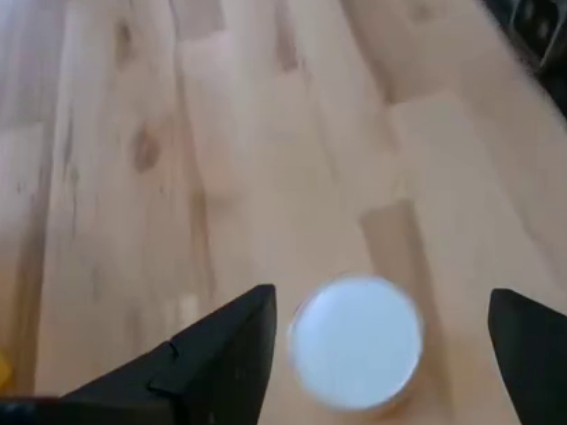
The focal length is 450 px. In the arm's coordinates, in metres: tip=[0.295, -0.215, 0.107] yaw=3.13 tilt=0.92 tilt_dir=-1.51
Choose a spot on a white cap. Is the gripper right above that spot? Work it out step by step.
White cap: at (356, 327)
Going straight down, the gripper lands at: (393, 359)
Gap right in the image ≈ -0.011 m
Gap up in the image ≈ 0.012 m
Image right, in the arm's axes = (cos(yaw), sin(yaw)) = (cos(3.13), sin(3.13)) = (-1.000, 0.012)
Image up, in the arm's axes = (-sin(yaw), cos(yaw)) = (-0.012, -1.000)
Move = gap right * image right + gap up * image up = -0.011 * (-1.000, 0.012) + 0.012 * (-0.012, -1.000) = (0.011, -0.012) m
Target = tip + move = (0.295, -0.215) + (0.011, -0.012) = (0.306, -0.227) m
Distance to move = sqrt(0.011^2 + (-0.012)^2) = 0.016 m
Lined up (within 0.02 m)? 0.016 < 0.02, so yes
